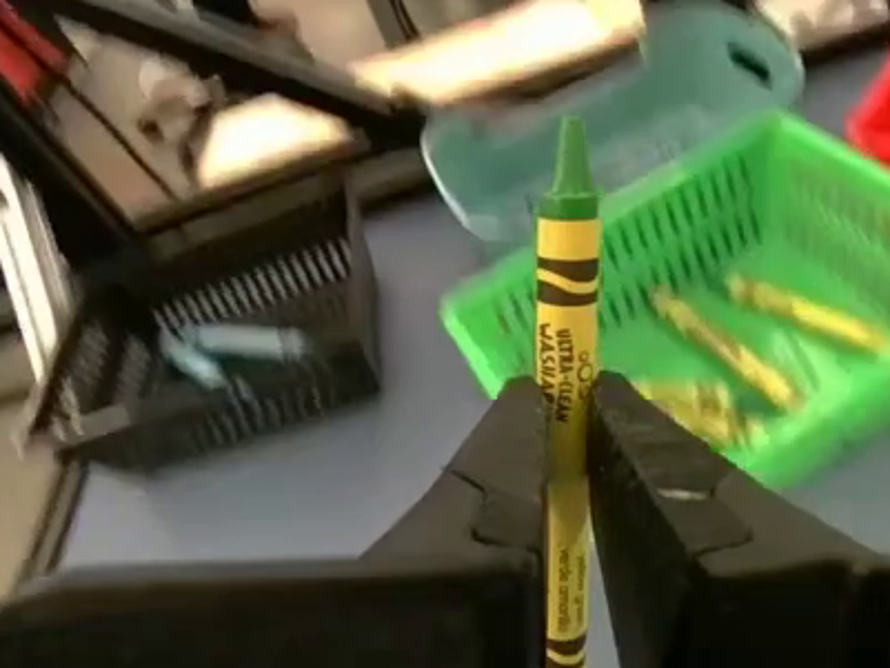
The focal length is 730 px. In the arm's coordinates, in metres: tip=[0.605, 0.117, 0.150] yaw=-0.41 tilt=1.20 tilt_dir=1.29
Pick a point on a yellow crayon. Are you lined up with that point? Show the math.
Yellow crayon: at (569, 211)
Spot straight below the gripper: (566, 420)
Offset right in the picture ≈ 0.010 m
Offset up in the picture ≈ 0.008 m
Picture right, in the arm's axes = (cos(yaw), sin(yaw)) = (cos(-0.41), sin(-0.41)) = (0.917, -0.399)
Picture up, in the arm's axes = (-sin(yaw), cos(yaw)) = (0.399, 0.917)
Move = offset right × picture right + offset up × picture up = 0.010 × (0.917, -0.399) + 0.008 × (0.399, 0.917) = (0.012, 0.003) m
New position = tip + move = (0.605, 0.117) + (0.012, 0.003) = (0.617, 0.120) m
Distance to move = √(0.012² + 0.003²) = 0.012 m
Lined up (within 0.02 m)? 0.012 < 0.02, so yes
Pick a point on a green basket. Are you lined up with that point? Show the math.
Green basket: at (775, 209)
Spot straight below the gripper: (566, 420)
Offset right in the picture ≈ 0.069 m
Offset up in the picture ≈ 0.173 m
Picture right, in the arm's axes = (cos(yaw), sin(yaw)) = (cos(-0.41), sin(-0.41)) = (0.917, -0.399)
Picture up, in the arm's axes = (-sin(yaw), cos(yaw)) = (0.399, 0.917)
Move = offset right × picture right + offset up × picture up = 0.069 × (0.917, -0.399) + 0.173 × (0.399, 0.917) = (0.132, 0.131) m
New position = tip + move = (0.605, 0.117) + (0.132, 0.131) = (0.737, 0.248) m
Distance to move = √(0.132² + 0.131²) = 0.186 m
Lined up (within 0.02 m)? 0.186 ≥ 0.02, so no
